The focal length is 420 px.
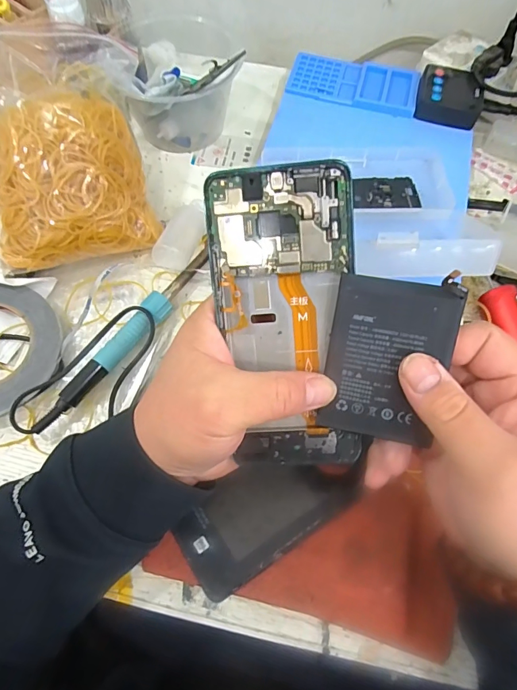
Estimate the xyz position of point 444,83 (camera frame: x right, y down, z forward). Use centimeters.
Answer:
(20.9, -29.4, 47.0)

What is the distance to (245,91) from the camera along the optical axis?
53.0cm

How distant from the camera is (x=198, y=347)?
0.22m

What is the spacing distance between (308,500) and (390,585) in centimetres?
7.5

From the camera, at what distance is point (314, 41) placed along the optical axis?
0.61m

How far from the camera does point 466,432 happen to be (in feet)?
0.62

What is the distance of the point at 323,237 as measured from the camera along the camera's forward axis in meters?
0.21

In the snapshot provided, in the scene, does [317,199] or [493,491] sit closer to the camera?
[493,491]

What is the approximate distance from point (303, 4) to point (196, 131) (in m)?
0.28

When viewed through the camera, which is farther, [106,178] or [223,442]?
[106,178]

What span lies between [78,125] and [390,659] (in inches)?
18.68

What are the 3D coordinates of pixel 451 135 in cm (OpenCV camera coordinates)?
(21.7, -23.5, 46.9)

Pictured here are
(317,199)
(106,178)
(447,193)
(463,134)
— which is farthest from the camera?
(463,134)

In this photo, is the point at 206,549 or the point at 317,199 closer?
the point at 317,199

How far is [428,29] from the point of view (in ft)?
1.88

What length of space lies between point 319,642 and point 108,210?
383mm

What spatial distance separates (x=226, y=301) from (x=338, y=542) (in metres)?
0.19

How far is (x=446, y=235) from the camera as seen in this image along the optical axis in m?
0.39

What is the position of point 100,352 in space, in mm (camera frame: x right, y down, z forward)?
(-136, 7, 360)

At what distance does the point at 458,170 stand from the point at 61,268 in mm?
422

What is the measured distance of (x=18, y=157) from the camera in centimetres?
34.8

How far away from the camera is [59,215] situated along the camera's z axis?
360 millimetres

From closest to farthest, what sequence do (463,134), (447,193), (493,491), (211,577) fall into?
(493,491) < (211,577) < (447,193) < (463,134)
